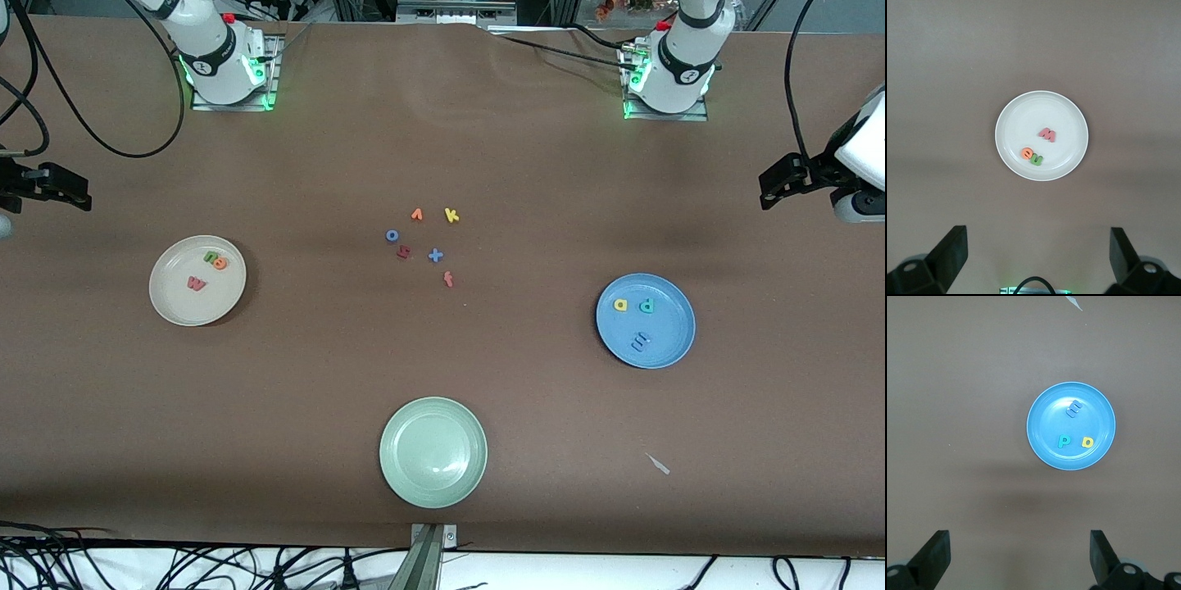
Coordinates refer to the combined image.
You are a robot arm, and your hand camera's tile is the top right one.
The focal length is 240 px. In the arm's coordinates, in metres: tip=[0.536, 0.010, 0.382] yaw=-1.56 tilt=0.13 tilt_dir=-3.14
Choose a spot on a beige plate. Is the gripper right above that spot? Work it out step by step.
Beige plate: at (1016, 121)
Where the gripper would land: (1050, 129)
Gap right in the image ≈ -0.074 m
Gap up in the image ≈ 0.018 m
Image right, in the arm's axes = (cos(yaw), sin(yaw)) = (cos(-1.56), sin(-1.56)) = (0.011, -1.000)
Image up, in the arm's axes = (-sin(yaw), cos(yaw)) = (1.000, 0.011)
Move = gap right × image right + gap up × image up = -0.074 × (0.011, -1.000) + 0.018 × (1.000, 0.011) = (0.017, 0.074) m
Goal = tip + move = (0.536, 0.010) + (0.017, 0.074) = (0.553, 0.084) m
Distance to move = √(0.017² + 0.074²) = 0.076 m
Lined up (within 0.02 m)? 0.076 ≥ 0.02, so no
